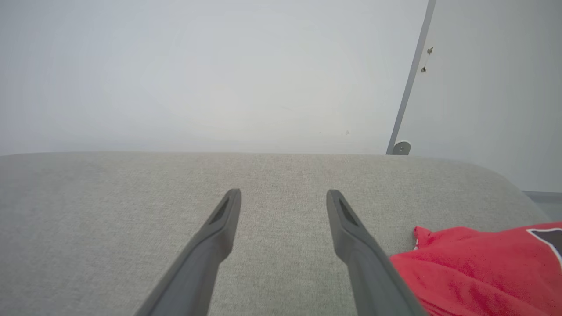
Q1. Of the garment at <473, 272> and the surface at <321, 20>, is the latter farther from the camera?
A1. yes

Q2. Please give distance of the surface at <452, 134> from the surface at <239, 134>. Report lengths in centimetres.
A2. 53.1 cm

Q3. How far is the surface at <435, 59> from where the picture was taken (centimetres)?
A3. 43.0 cm

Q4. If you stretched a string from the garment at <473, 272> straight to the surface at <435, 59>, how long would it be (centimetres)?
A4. 42.9 cm

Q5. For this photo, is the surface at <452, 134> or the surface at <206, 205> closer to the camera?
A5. the surface at <206, 205>

